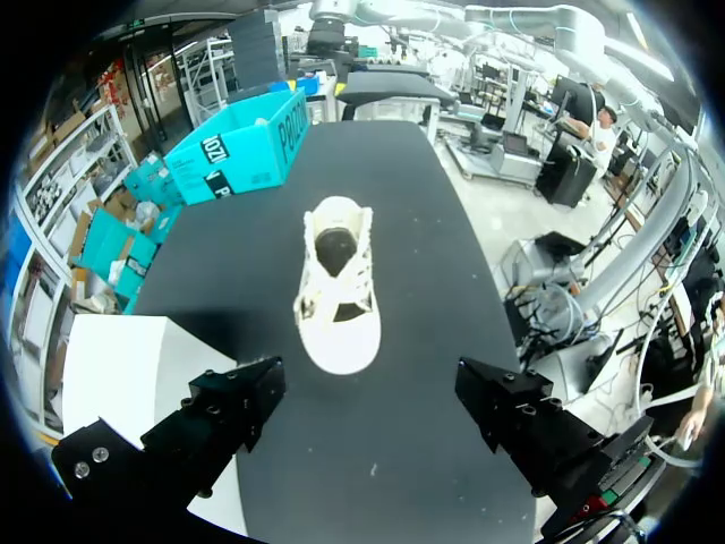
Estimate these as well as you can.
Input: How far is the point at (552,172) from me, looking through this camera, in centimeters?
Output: Roughly 152 cm.
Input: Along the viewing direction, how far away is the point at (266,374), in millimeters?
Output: Roughly 85 mm.
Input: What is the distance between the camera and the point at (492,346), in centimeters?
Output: Roughly 29 cm.
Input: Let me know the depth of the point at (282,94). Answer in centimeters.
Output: Roughly 58 cm.
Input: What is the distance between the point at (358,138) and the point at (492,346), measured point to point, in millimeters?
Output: Roughly 630 mm.
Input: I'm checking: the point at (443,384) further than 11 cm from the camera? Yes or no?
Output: Yes.
